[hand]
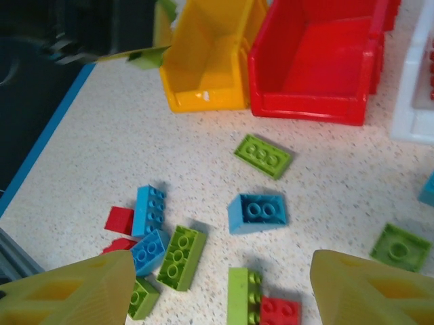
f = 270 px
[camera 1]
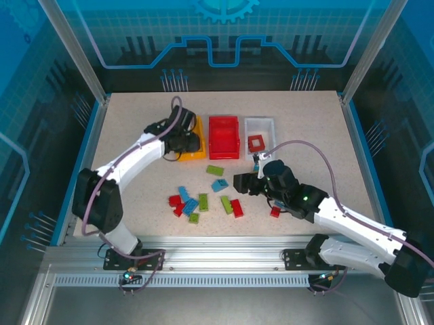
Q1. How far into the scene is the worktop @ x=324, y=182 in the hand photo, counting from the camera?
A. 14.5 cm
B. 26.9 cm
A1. B

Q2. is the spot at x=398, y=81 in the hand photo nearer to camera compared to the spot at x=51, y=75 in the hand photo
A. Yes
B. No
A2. A

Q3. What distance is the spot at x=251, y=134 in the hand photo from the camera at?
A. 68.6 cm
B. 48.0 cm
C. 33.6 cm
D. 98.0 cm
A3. C

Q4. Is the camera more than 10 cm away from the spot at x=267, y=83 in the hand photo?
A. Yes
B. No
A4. A

